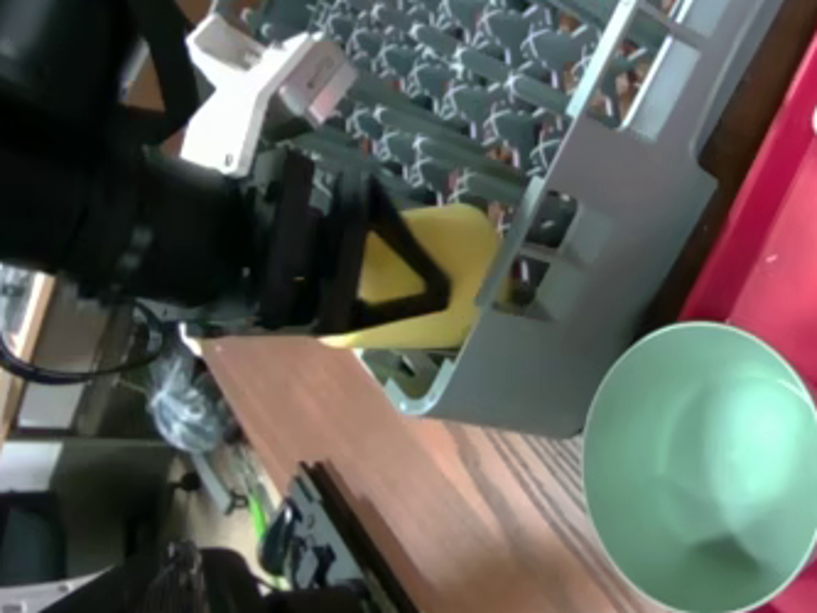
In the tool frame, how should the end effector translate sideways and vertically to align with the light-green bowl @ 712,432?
The gripper should go 9.1 cm right and 14.5 cm down.

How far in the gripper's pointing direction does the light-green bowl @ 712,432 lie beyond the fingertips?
Around 23.6 cm to go.

